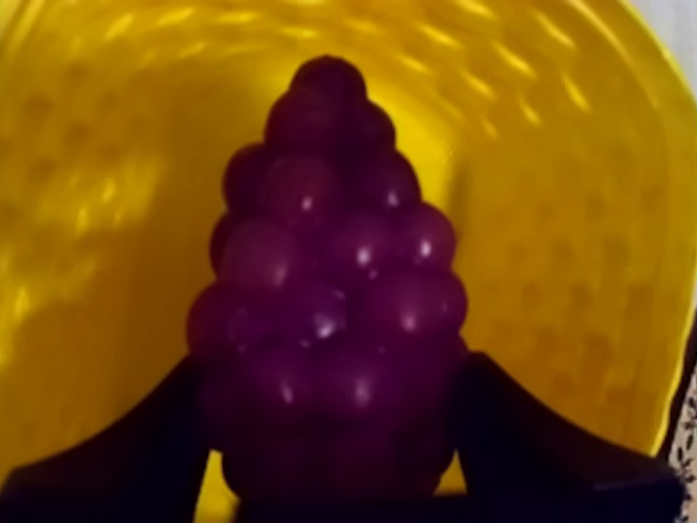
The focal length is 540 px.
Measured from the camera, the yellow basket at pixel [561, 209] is 18 centimetres away.
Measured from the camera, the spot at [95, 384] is 19 centimetres away.
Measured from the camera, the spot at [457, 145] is 23 centimetres away.
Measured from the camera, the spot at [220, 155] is 21 centimetres away.
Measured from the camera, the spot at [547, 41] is 15 centimetres away.
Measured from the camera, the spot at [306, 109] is 12 centimetres away.
